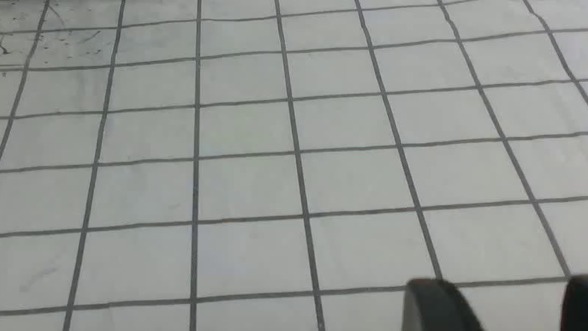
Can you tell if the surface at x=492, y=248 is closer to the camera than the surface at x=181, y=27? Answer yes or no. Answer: Yes
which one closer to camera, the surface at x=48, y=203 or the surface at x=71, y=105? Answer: The surface at x=48, y=203
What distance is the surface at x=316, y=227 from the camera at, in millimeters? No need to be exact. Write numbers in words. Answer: Two hundred fifty-five millimetres
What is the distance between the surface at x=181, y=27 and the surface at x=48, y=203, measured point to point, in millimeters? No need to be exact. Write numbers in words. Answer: One hundred thirty-four millimetres
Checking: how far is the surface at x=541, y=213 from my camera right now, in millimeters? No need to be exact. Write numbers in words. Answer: Two hundred fifty-nine millimetres
